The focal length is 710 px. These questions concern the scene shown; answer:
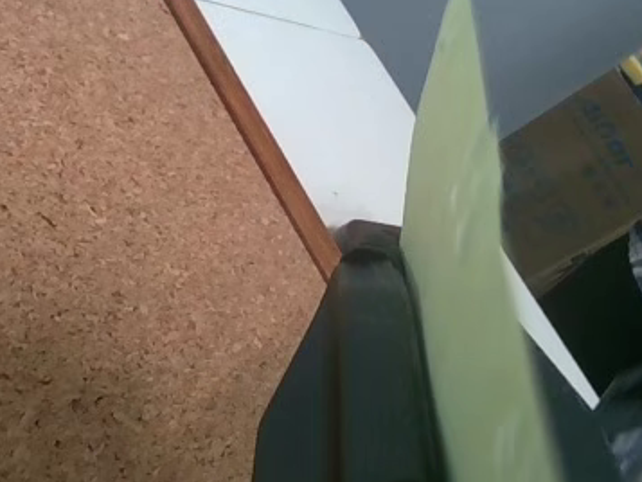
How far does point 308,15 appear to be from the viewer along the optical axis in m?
0.43

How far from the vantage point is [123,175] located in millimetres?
178

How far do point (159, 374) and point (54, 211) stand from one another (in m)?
0.04

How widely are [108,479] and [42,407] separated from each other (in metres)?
0.02

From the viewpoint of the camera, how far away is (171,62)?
23.2cm

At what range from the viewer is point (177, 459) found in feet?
0.48

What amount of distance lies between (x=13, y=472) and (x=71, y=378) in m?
0.02

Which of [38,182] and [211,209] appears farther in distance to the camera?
[211,209]

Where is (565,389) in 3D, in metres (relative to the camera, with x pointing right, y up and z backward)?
(0.024, -0.015, -0.069)

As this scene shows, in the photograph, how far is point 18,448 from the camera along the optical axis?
0.12 m

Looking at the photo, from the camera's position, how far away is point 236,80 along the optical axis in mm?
257

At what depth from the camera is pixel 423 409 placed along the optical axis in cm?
6.7

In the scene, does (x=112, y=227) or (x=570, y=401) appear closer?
(x=570, y=401)

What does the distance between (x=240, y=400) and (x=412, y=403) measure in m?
0.11

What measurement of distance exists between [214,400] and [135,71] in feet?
0.34

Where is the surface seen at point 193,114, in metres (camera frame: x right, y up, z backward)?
(-0.041, 0.041, -0.225)

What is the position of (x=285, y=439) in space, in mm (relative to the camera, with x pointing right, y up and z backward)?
(-3, -18, -65)

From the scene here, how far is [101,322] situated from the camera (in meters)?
0.15

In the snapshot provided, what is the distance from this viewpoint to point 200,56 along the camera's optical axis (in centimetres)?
25.1

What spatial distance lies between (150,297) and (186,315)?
11 millimetres

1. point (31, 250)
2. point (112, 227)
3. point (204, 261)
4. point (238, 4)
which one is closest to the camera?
point (31, 250)

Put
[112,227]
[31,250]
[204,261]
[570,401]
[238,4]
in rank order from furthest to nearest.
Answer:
[238,4] > [204,261] > [112,227] > [31,250] > [570,401]

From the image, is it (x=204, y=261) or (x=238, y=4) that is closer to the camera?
(x=204, y=261)
